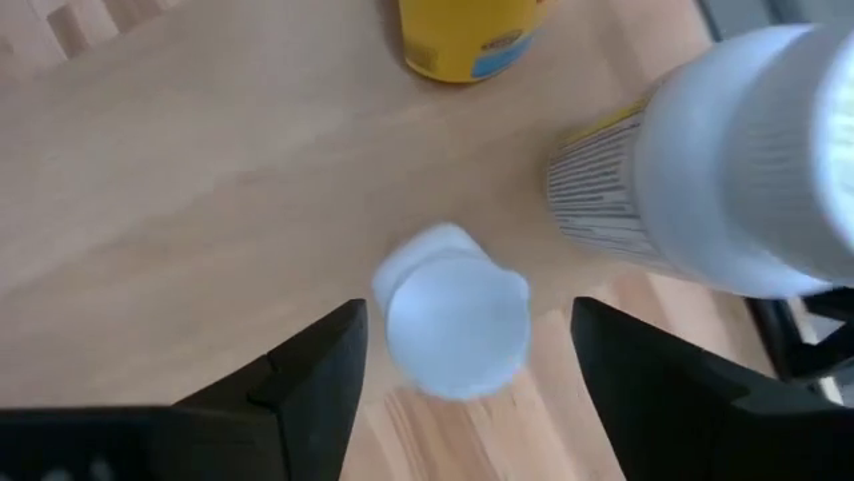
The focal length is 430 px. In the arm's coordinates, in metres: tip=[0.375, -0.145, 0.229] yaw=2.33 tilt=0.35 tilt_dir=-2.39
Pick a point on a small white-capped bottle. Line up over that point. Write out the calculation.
Small white-capped bottle: pixel (454, 321)
Where the gripper would land: (476, 312)
Error right in the picture ~ -0.005 m
Error up in the picture ~ -0.002 m
Picture right, in the arm's axes = (cos(yaw), sin(yaw)) = (cos(2.33), sin(2.33)) = (-0.688, 0.725)
Picture up, in the arm's axes = (-sin(yaw), cos(yaw)) = (-0.725, -0.688)
Move = error right * picture right + error up * picture up = -0.005 * (-0.688, 0.725) + (-0.002) * (-0.725, -0.688) = (0.005, -0.002) m
Goal = tip + move = (0.375, -0.145) + (0.005, -0.002) = (0.380, -0.147) m
Distance to move = sqrt(0.005**2 + (-0.002)**2) = 0.005 m
Already lined up (within 0.02 m)? 0.005 < 0.02, so yes
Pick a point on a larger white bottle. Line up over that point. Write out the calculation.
Larger white bottle: pixel (747, 161)
Where the gripper would land: (476, 312)
Error right in the picture ~ 0.050 m
Error up in the picture ~ 0.034 m
Picture right, in the arm's axes = (cos(yaw), sin(yaw)) = (cos(2.33), sin(2.33)) = (-0.688, 0.725)
Picture up, in the arm's axes = (-sin(yaw), cos(yaw)) = (-0.725, -0.688)
Move = error right * picture right + error up * picture up = 0.050 * (-0.688, 0.725) + 0.034 * (-0.725, -0.688) = (-0.059, 0.013) m
Goal = tip + move = (0.375, -0.145) + (-0.059, 0.013) = (0.316, -0.132) m
Distance to move = sqrt((-0.059)**2 + 0.013**2) = 0.060 m
Already lined up (within 0.02 m)? 0.060 >= 0.02, so no
